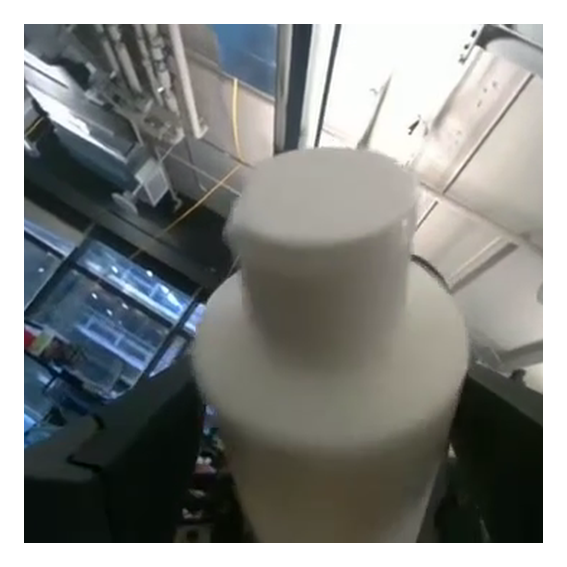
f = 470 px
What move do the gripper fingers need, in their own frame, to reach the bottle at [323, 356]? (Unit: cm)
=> left 0.5 centimeters, up 1.9 centimeters, back 2.9 centimeters
